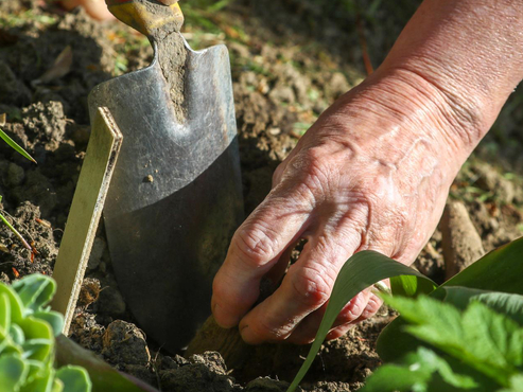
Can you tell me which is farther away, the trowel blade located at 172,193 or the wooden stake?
trowel blade
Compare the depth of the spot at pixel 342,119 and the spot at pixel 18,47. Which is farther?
spot at pixel 18,47
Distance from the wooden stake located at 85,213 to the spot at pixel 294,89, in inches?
11.7
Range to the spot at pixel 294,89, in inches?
25.1
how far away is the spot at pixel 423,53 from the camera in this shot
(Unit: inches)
18.9
